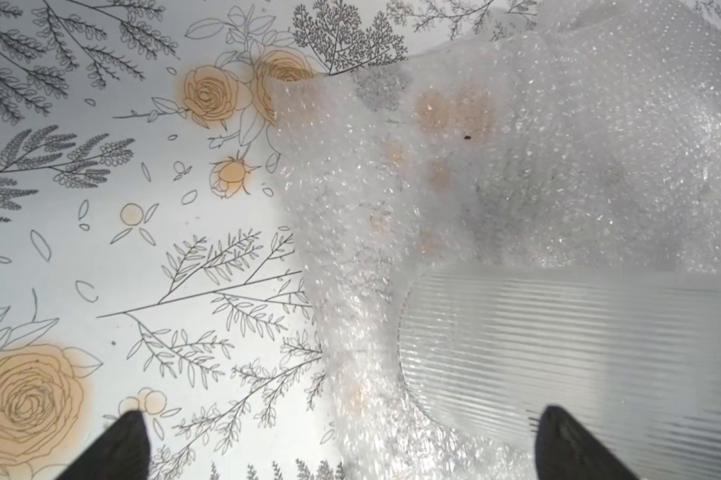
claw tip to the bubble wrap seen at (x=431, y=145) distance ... 221mm
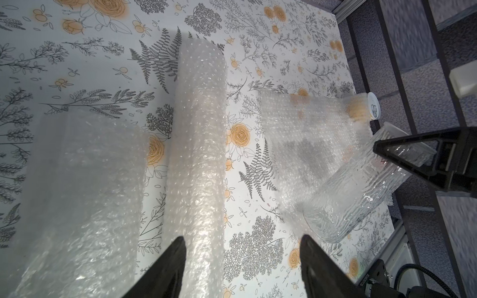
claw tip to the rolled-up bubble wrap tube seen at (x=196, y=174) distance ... 107mm
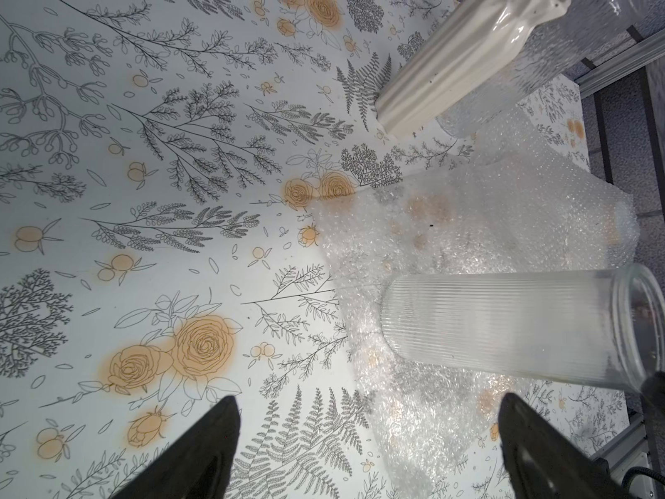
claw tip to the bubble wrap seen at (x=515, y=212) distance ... 433mm
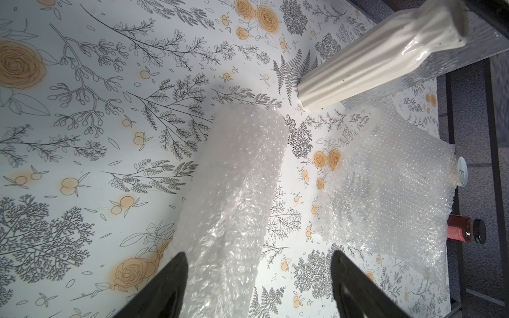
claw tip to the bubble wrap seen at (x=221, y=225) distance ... 66mm
